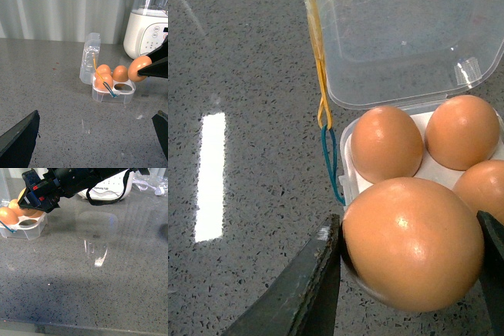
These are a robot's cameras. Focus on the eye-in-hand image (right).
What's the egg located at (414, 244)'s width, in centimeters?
Approx. 4.1 centimeters

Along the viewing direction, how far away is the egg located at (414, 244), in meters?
Approx. 0.081 meters

